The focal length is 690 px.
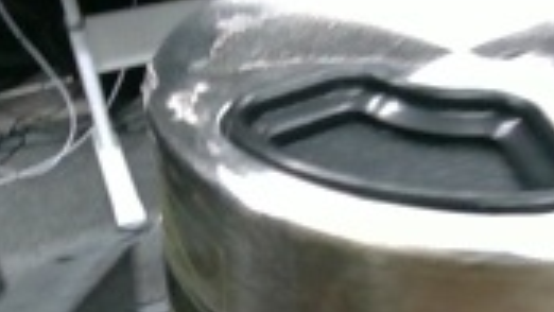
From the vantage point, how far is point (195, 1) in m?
1.85

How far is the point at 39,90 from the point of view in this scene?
6.712ft

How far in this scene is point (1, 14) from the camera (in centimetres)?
185.0

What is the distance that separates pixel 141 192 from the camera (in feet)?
5.80

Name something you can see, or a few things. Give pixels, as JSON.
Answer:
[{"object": "jar", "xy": [456, 179]}]
